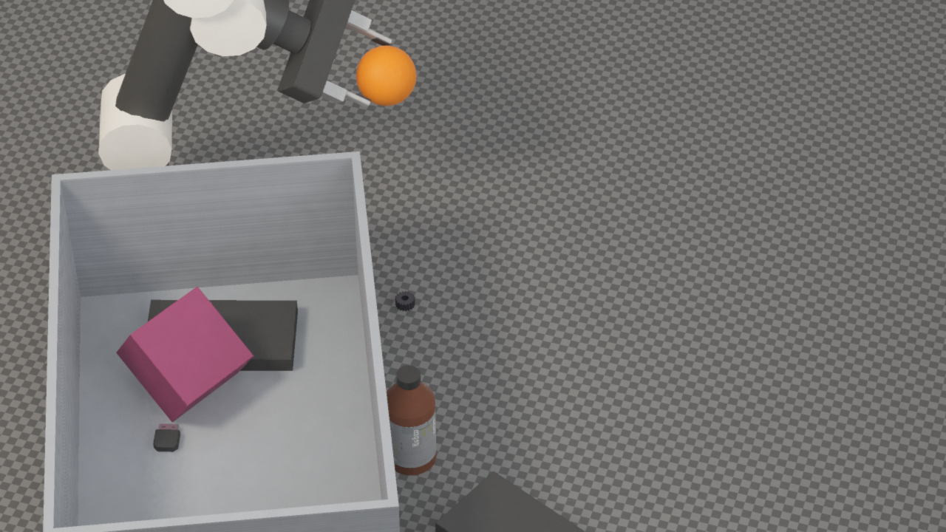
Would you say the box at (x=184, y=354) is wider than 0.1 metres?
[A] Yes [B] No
[A] Yes
